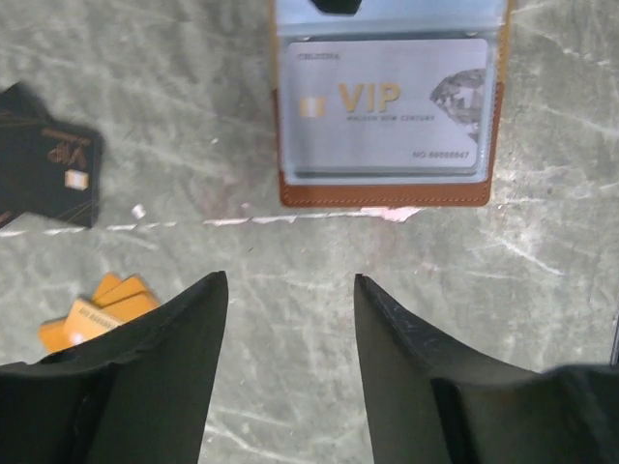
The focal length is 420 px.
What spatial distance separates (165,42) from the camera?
0.198m

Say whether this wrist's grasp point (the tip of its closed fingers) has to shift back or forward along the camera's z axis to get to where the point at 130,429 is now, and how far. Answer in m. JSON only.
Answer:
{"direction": "back", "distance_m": 0.078}

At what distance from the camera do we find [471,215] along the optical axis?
0.695ft

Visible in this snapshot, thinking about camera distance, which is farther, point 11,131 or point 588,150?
point 11,131

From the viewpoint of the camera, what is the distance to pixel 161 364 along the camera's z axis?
8.5 cm

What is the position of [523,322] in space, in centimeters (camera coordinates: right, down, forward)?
(11.8, 5.0, 22.9)

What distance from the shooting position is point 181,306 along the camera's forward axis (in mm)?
108

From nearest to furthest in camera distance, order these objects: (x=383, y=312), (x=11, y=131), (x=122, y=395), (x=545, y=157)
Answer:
(x=122, y=395)
(x=383, y=312)
(x=545, y=157)
(x=11, y=131)

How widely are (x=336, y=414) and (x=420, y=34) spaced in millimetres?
220

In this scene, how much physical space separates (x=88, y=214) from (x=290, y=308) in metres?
0.125

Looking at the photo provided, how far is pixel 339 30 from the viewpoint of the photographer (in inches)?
7.04

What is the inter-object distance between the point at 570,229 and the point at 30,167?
285mm

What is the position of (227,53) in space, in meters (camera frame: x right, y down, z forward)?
(-0.039, -0.085, 0.197)

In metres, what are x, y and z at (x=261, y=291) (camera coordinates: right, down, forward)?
(-0.028, 0.034, 0.240)

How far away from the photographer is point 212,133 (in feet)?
0.693

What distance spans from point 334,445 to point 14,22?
30.1 centimetres

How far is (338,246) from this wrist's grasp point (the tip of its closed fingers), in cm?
8.0

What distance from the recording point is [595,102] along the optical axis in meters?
0.188

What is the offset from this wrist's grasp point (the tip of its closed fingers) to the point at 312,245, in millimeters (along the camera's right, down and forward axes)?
(9, -11, 77)

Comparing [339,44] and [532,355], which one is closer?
[339,44]

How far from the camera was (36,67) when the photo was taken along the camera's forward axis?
0.209 metres

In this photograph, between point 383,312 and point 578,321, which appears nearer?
point 383,312

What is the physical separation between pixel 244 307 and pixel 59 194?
120 millimetres

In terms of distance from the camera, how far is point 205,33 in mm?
195

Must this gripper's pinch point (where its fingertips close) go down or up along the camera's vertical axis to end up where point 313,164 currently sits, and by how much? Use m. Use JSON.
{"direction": "up", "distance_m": 0.050}

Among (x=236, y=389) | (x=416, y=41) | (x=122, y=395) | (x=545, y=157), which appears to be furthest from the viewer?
(x=236, y=389)

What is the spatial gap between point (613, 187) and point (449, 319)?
0.340ft
